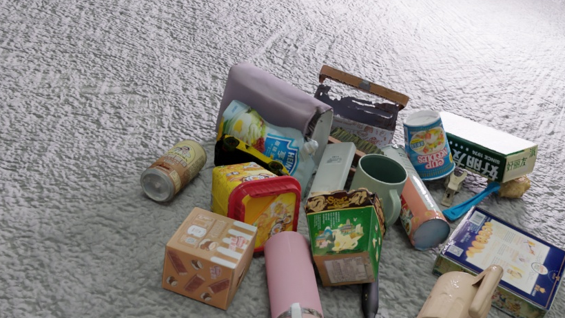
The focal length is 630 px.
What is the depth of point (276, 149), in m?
1.06
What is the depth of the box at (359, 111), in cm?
124.3
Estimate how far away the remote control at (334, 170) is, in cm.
107.1
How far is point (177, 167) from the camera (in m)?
0.97
